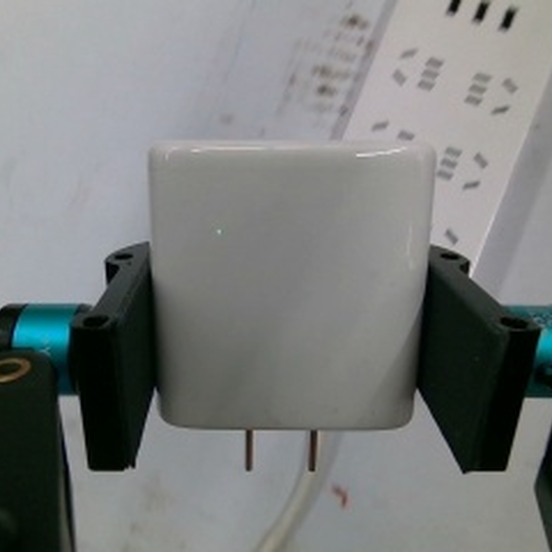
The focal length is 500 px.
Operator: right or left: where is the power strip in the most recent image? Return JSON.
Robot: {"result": "right"}
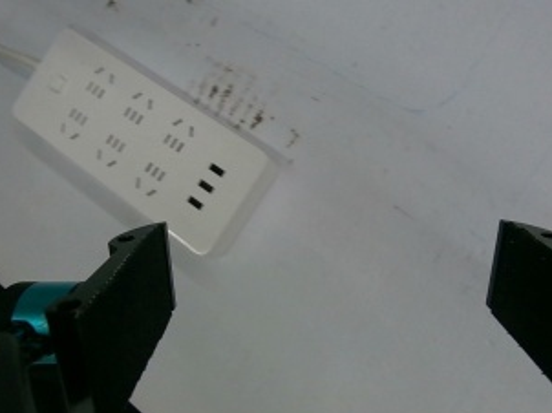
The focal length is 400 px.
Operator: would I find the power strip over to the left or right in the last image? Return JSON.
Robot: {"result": "left"}
